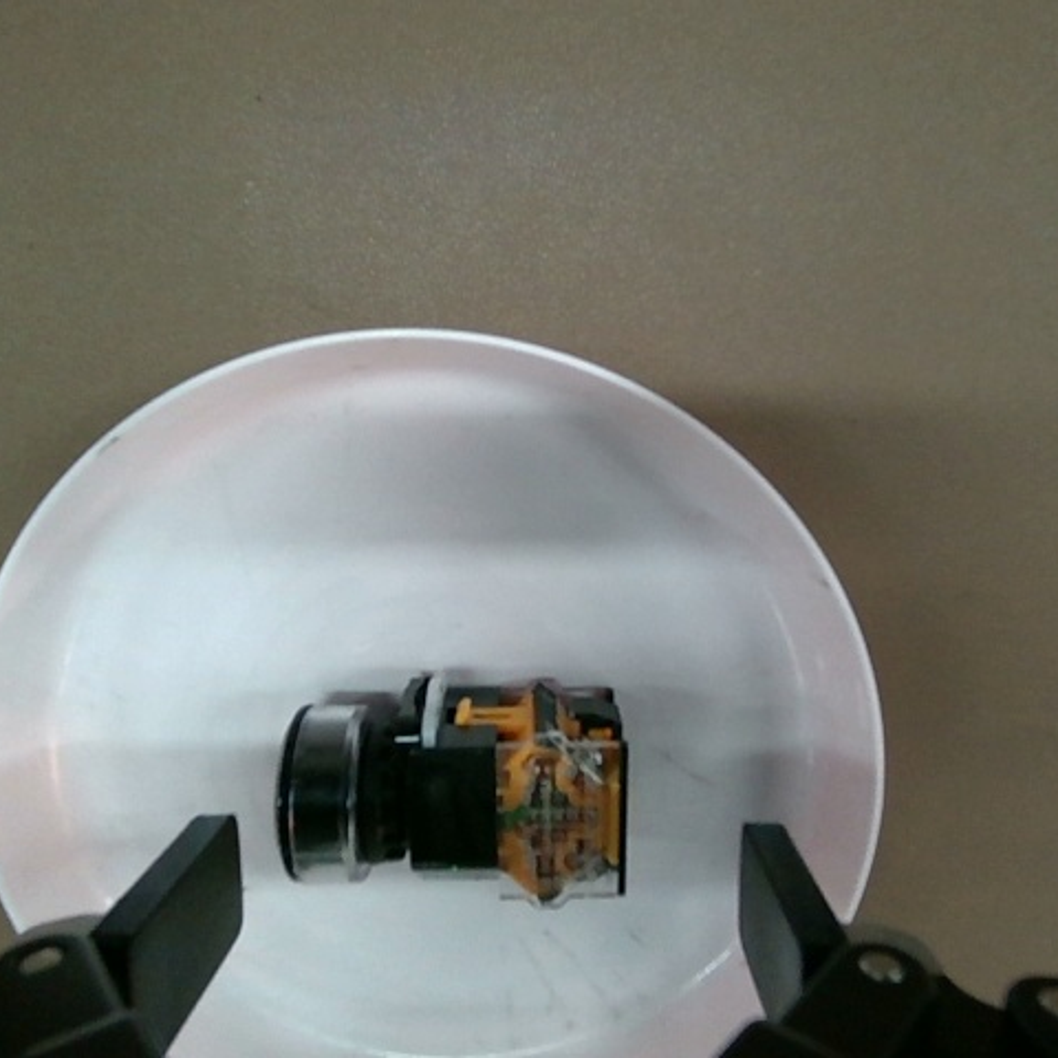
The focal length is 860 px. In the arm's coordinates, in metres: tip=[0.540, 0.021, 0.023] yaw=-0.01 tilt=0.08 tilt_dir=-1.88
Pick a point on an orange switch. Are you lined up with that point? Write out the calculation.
Orange switch: pixel (461, 792)
Going straight down, the gripper lands at: (498, 843)
Gap right in the image ≈ -0.006 m
Gap up in the image ≈ 0.012 m
Image right, in the arm's axes = (cos(yaw), sin(yaw)) = (cos(-0.01), sin(-0.01)) = (1.000, -0.010)
Image up, in the arm's axes = (-sin(yaw), cos(yaw)) = (0.010, 1.000)
Move = gap right × image right + gap up × image up = -0.006 × (1.000, -0.010) + 0.012 × (0.010, 1.000) = (-0.006, 0.012) m
New position = tip + move = (0.540, 0.021) + (-0.006, 0.012) = (0.534, 0.033) m
Length of the move = √((-0.006)² + 0.012²) = 0.013 m
Lined up (within 0.02 m)? 0.013 < 0.02, so yes
